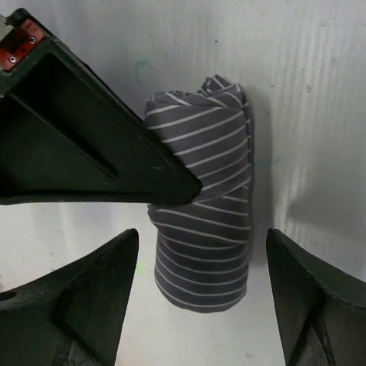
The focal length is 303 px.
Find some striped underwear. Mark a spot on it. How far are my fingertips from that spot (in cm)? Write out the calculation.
Where the fingertips would meet: pixel (203, 232), depth ≈ 14.8 cm
Striped underwear: pixel (209, 142), depth ≈ 13.3 cm
Forward = object depth - fingertip depth = 13.3 - 14.8 = -1.5 cm
Right of the fingertips ≈ 0.3 cm
Down from the fingertips ≈ -4.2 cm
Total distance = √(forward² + right² + down²) = √((-1.5)² + 0.3² + (-4.2)²) = 4.5 cm
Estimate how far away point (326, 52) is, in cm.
13.7
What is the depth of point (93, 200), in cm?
12.9
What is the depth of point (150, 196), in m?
0.133
